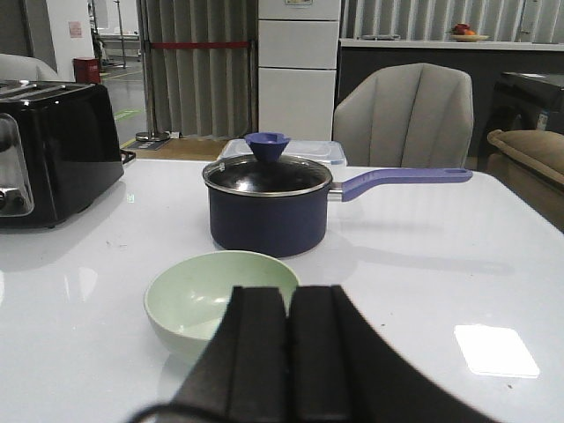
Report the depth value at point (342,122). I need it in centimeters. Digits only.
157.0

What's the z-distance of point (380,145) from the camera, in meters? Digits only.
1.607

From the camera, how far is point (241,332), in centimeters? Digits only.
9.3

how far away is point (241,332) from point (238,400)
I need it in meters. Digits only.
0.020

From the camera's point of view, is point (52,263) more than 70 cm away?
No

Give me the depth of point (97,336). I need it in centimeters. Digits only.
40.5

